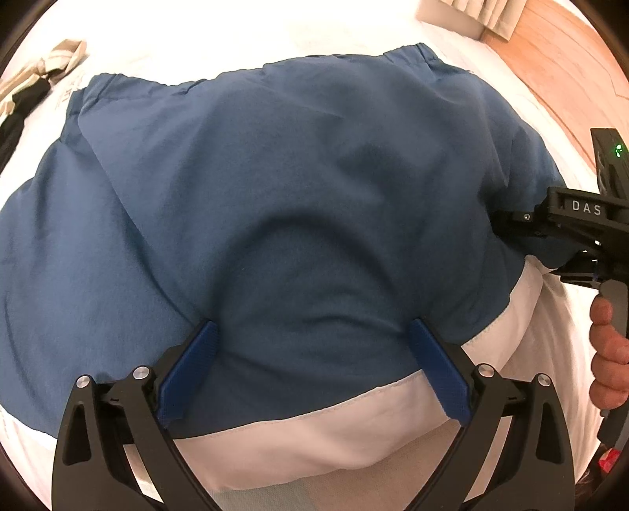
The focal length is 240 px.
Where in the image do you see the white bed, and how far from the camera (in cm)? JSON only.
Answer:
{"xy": [393, 451], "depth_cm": 9.7}

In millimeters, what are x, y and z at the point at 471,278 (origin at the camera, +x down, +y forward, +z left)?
(9, 111, -86)

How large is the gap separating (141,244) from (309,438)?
0.418 feet

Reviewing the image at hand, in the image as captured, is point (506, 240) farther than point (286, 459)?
Yes

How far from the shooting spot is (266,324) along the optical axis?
0.332 ft

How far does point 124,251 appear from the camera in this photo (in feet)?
0.333

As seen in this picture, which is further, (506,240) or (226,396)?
(506,240)

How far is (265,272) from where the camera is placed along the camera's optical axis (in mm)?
101

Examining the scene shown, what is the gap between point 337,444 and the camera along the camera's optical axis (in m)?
0.093

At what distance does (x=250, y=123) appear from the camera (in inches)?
3.94

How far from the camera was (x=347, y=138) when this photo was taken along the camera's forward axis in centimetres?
10.4

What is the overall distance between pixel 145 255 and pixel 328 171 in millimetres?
99

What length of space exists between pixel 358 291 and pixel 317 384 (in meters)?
0.046

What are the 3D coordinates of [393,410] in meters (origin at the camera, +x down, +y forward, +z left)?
(0.074, 0.098, -0.040)

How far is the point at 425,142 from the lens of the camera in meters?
0.106

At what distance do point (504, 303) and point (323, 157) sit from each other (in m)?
0.134

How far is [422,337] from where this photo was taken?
94 millimetres
